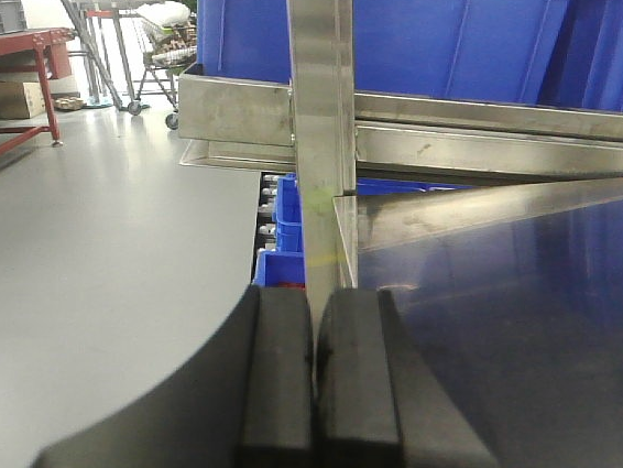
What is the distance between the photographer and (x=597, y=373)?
30.3 centimetres

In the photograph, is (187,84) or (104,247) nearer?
(187,84)

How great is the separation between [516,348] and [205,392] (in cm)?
28.0

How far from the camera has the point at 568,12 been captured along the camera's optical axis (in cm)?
67.4

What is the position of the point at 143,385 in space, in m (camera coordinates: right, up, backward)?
(-0.409, -0.369, -1.345)

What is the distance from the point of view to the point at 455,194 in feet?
1.841

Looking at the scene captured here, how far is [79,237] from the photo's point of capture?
7.047 feet

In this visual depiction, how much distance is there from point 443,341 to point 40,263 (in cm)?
193.1

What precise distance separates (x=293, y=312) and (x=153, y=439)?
44 millimetres

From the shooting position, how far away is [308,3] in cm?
50.2

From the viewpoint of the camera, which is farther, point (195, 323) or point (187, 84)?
point (195, 323)

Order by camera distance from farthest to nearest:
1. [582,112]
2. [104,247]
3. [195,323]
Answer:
[104,247] → [195,323] → [582,112]

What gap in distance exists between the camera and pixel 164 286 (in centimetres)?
177.2

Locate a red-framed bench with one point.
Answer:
(7, 47)

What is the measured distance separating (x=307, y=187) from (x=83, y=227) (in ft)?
6.277

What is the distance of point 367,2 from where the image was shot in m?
0.629

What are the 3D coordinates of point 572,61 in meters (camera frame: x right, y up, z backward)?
(0.332, 0.220, -0.691)

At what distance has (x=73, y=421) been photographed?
1245 millimetres
